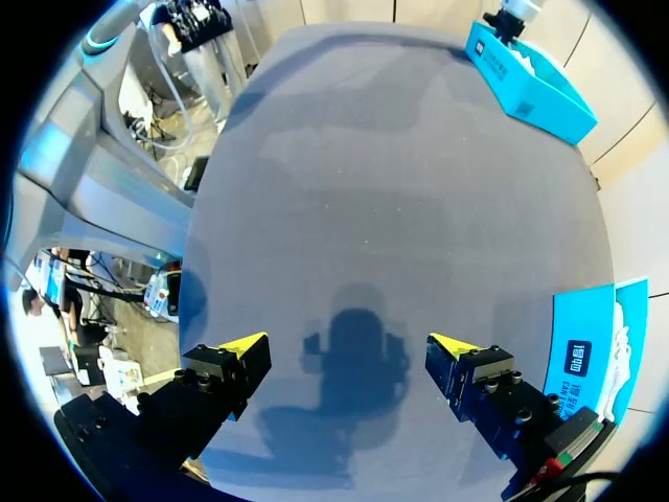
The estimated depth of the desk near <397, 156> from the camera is 12.5 in.
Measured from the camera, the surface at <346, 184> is 12.2 in away.
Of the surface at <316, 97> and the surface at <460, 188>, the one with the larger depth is the surface at <316, 97>.
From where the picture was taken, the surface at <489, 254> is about 10.9 in away.
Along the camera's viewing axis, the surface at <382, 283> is 11.0 in out.
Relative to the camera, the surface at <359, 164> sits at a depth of 12.5 in.
